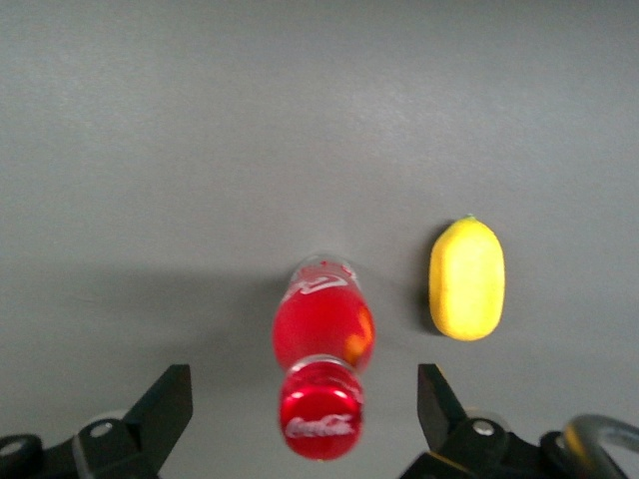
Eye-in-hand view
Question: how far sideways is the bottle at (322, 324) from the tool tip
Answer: Roughly 0.9 cm right.

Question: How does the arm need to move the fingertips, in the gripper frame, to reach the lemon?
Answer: 10.4 cm right, 1.7 cm up and 10.5 cm forward from the fingertips.

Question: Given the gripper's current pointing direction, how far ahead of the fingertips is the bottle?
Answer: Still 1.4 cm.

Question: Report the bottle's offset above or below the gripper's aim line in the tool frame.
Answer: Estimate: 1.5 cm up.

